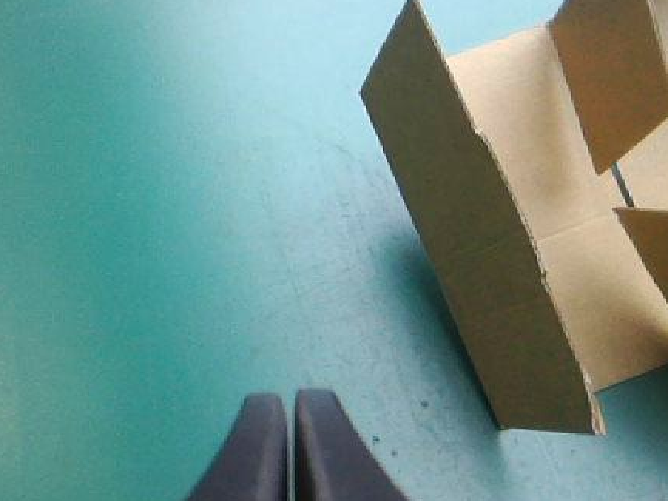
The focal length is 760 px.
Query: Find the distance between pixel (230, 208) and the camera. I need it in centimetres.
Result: 44.4
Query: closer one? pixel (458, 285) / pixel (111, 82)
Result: pixel (458, 285)
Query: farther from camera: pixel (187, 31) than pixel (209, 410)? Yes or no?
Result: yes
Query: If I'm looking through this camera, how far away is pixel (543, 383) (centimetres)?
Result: 31.4
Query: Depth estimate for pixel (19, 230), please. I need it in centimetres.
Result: 44.7
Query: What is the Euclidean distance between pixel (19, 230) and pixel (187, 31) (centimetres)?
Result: 18.3
